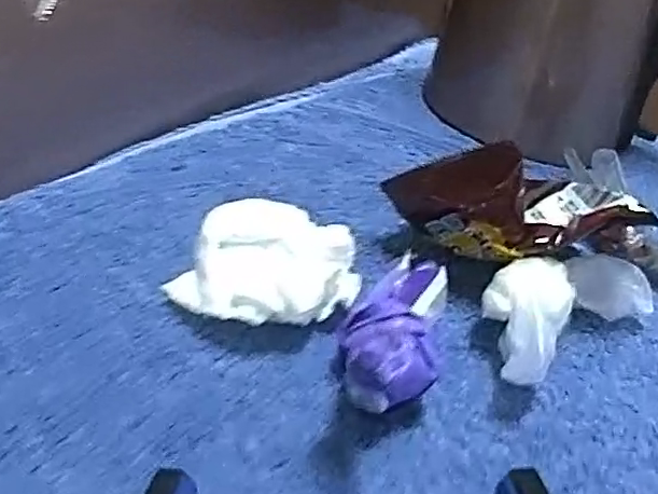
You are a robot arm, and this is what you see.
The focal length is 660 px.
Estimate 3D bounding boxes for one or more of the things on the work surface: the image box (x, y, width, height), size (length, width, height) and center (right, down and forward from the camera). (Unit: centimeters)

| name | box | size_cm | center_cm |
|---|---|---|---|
| purple candy wrapper | [336, 257, 110, 157] | [8.2, 3.4, 3.0] | [2.4, 2.7, 23.9] |

